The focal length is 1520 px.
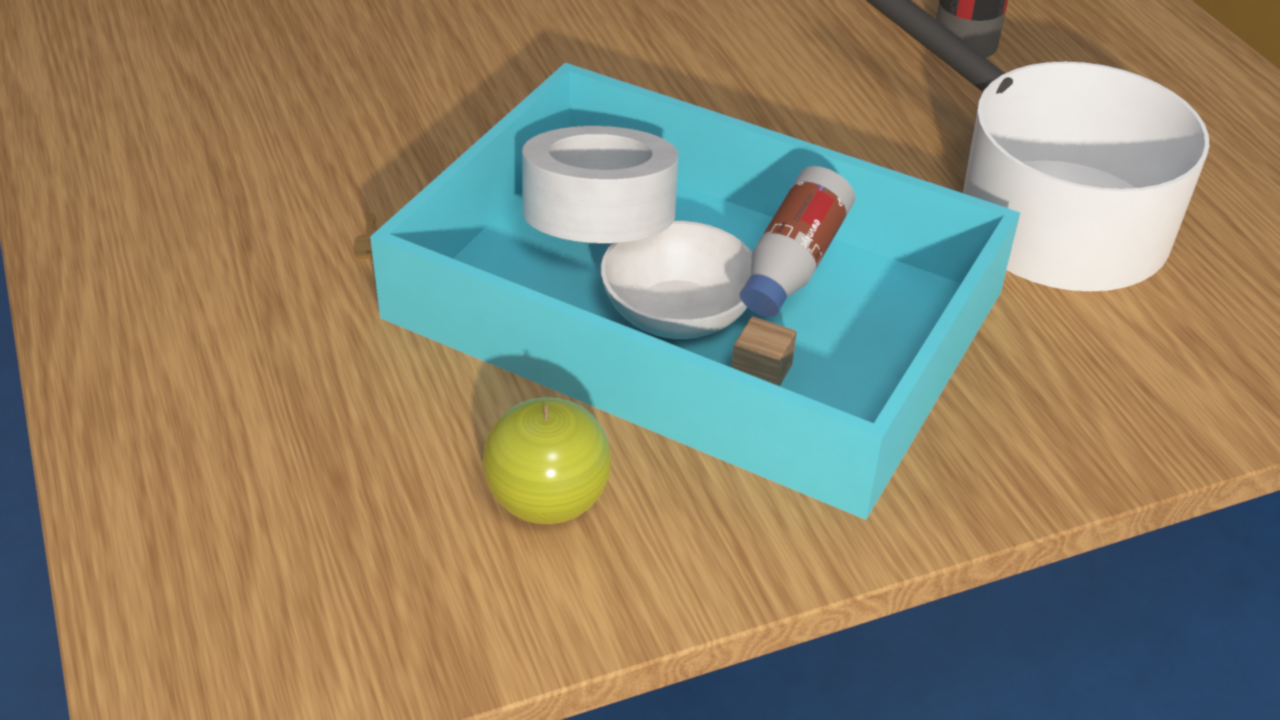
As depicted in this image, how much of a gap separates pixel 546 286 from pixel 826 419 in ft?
0.921

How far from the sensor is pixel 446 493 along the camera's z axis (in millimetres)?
977

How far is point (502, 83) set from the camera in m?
1.327

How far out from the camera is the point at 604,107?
1212 millimetres

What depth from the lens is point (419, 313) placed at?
42.23 inches

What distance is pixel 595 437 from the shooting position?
0.931 metres

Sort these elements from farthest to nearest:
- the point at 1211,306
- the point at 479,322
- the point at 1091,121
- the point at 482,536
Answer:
the point at 1091,121
the point at 1211,306
the point at 479,322
the point at 482,536

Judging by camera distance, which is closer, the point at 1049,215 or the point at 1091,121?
the point at 1049,215

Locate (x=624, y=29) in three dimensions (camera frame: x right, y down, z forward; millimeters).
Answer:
(-14, -304, 1399)

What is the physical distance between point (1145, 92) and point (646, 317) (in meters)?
0.453

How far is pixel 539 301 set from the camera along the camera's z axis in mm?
1003

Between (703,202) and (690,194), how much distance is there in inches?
0.56

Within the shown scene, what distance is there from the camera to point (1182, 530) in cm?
218.7

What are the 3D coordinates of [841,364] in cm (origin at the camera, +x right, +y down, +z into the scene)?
(14.2, 0.3, 107.2)

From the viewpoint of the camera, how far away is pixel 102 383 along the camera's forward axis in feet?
3.420

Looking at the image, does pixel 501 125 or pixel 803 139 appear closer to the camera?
pixel 501 125

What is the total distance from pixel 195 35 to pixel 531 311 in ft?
1.816
